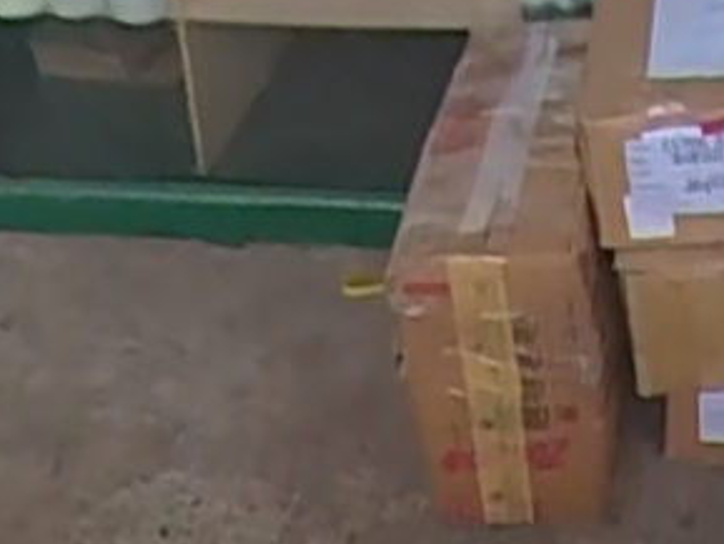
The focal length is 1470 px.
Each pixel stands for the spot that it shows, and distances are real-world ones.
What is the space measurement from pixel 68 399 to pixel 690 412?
0.67 metres

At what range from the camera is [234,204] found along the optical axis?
67.80 inches

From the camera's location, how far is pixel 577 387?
4.083 feet

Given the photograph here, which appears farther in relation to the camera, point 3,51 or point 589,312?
point 3,51

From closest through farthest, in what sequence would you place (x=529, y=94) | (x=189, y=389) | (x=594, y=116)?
(x=594, y=116)
(x=529, y=94)
(x=189, y=389)

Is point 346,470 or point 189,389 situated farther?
point 189,389

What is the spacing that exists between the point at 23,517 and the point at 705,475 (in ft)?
2.18

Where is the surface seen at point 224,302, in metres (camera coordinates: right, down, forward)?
(-0.154, 0.034, 1.674)

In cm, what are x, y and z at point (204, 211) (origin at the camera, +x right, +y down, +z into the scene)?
(-18.1, -7.0, 172.7)

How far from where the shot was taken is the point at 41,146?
5.642 feet

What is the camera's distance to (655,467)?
4.617 feet

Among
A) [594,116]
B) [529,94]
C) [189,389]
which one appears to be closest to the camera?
[594,116]

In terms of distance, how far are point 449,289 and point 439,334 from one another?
47 mm

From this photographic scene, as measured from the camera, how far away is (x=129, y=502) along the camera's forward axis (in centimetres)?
140.1

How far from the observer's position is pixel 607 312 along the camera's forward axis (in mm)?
1211

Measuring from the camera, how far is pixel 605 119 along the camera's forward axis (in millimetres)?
1188

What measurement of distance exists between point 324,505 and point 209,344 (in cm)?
30.5

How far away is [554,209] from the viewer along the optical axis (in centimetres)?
122.4

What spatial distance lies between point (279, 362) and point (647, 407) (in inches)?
16.60

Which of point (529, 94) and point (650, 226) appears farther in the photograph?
point (529, 94)

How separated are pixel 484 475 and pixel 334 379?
23.5cm

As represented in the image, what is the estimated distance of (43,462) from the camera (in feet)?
5.03

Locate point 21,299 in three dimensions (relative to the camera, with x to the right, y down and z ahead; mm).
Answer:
(-377, 31, 1682)
